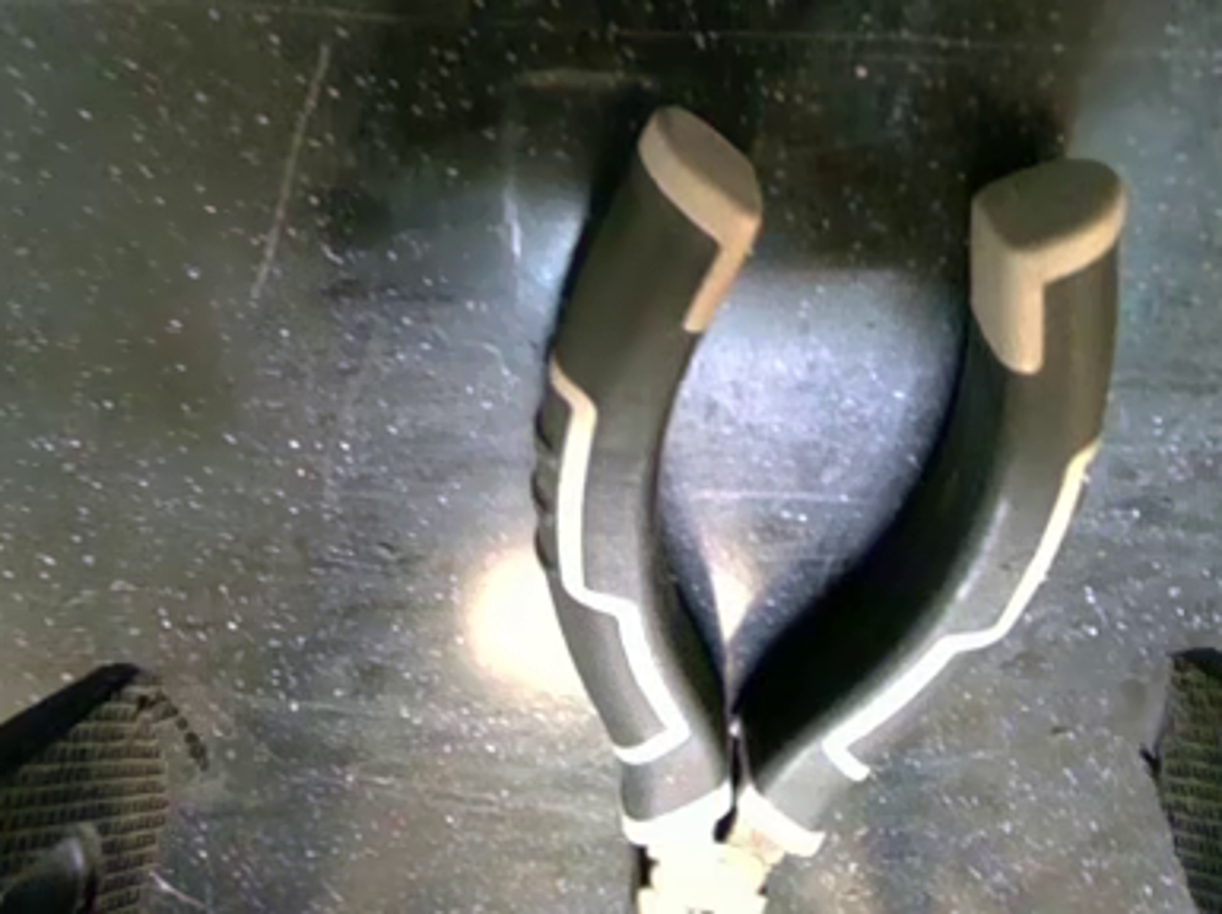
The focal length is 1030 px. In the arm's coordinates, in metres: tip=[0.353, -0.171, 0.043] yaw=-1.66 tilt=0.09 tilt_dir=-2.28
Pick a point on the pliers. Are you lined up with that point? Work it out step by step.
Pliers: at (737, 775)
Going straight down, the gripper lands at: (635, 573)
Error right in the image: about 0.013 m
Error up in the image: about -0.048 m
Image right, in the arm's axes = (cos(yaw), sin(yaw)) = (cos(-1.66), sin(-1.66)) = (-0.089, -0.996)
Image up, in the arm's axes = (-sin(yaw), cos(yaw)) = (0.996, -0.089)
Move = error right * image right + error up * image up = 0.013 * (-0.089, -0.996) + (-0.048) * (0.996, -0.089) = (-0.049, -0.009) m
Target = tip + move = (0.353, -0.171) + (-0.049, -0.009) = (0.304, -0.180) m
Distance to move = sqrt((-0.049)^2 + (-0.009)^2) = 0.050 m
Lined up (within 0.02 m)? 0.050 >= 0.02, so no
